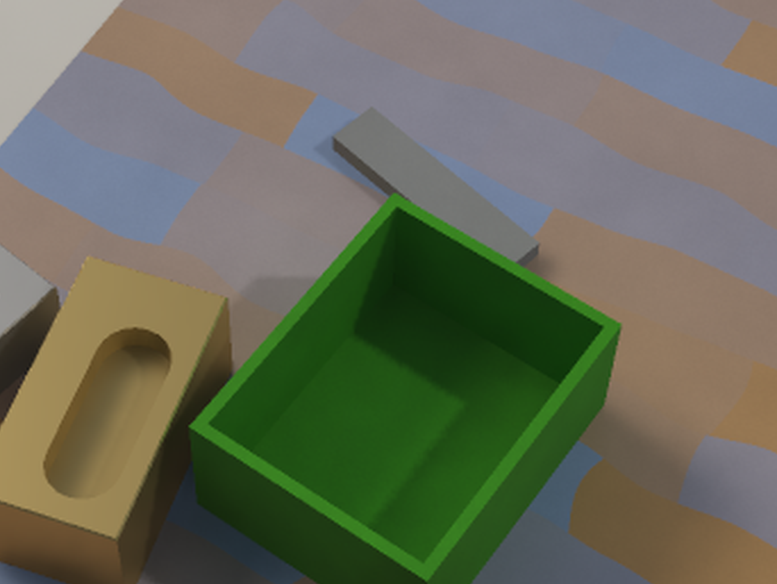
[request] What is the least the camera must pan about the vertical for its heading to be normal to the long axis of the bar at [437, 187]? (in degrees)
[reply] 45°.
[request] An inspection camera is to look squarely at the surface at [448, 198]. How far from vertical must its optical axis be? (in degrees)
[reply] 0°.
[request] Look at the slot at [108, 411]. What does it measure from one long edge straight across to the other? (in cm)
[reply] 1.8 centimetres.
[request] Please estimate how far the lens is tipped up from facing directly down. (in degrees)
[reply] 33°.
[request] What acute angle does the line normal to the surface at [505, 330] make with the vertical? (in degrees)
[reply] 90°.
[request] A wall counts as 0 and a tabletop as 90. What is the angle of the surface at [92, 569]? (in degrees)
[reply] 0°.
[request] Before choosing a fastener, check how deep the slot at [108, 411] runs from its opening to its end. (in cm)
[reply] 0.8 centimetres.
